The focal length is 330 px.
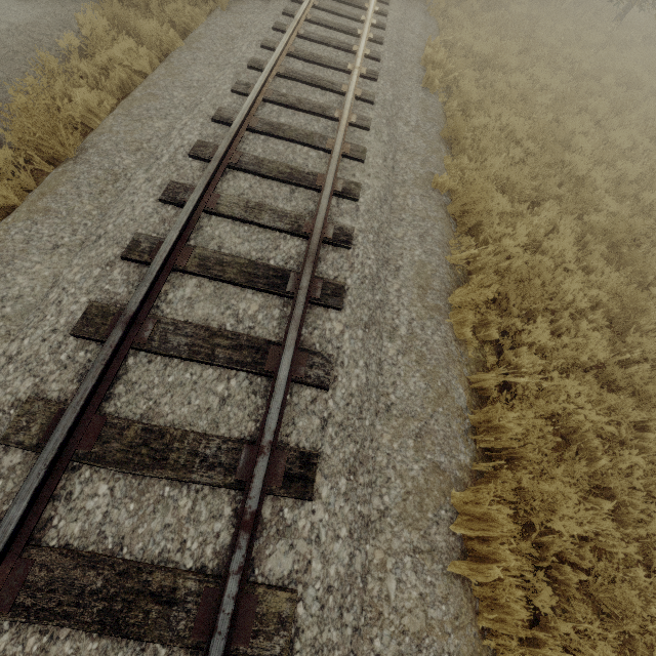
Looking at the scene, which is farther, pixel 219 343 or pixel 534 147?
pixel 534 147

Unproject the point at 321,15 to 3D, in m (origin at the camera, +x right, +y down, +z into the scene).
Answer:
(-0.17, -7.81, 8.20)

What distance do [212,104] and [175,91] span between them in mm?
839

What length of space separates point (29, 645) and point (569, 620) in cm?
448

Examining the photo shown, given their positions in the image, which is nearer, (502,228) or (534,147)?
(502,228)

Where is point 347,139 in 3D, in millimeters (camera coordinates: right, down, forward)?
(344, -3235, 5641)

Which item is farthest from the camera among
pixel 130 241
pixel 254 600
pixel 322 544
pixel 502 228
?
pixel 502 228

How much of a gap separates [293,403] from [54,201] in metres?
3.90

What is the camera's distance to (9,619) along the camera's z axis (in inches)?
82.1

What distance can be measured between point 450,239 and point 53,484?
18.3 feet

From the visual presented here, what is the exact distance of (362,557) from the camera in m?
2.76

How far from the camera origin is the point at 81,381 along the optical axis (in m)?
2.91

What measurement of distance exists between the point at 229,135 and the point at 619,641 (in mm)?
7478

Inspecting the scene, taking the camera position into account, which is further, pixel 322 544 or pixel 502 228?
pixel 502 228

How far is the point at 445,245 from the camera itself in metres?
5.07

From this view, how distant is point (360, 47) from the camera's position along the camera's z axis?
7098mm

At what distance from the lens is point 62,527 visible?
94.4 inches

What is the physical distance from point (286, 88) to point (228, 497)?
6.78 metres

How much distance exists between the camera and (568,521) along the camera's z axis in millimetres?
3348

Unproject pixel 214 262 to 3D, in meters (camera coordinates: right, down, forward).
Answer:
(-1.30, -0.75, 3.76)

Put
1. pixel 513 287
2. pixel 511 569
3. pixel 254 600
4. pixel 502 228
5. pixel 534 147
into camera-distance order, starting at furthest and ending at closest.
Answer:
pixel 534 147
pixel 502 228
pixel 513 287
pixel 511 569
pixel 254 600

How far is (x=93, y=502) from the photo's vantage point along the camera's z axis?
250 cm

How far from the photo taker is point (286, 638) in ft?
7.50
